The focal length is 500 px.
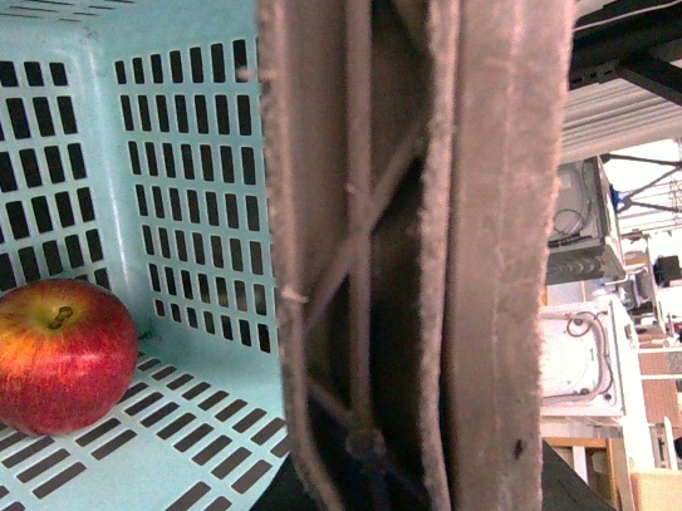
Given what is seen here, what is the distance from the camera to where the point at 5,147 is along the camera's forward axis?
0.14m

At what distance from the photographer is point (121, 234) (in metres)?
0.17

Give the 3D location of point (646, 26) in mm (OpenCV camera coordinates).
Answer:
(423, -317, 683)

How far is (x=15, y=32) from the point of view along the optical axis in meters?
0.13

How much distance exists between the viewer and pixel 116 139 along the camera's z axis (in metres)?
0.16

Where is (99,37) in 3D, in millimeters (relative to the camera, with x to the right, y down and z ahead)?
(-69, -62, 147)

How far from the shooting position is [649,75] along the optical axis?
26.41 inches

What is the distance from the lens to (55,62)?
144mm

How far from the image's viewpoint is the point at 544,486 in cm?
6.3

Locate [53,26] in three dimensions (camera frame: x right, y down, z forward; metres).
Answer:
(-0.078, -0.062, 0.140)

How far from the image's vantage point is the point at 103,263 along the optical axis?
6.43 inches

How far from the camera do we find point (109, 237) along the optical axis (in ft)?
0.54
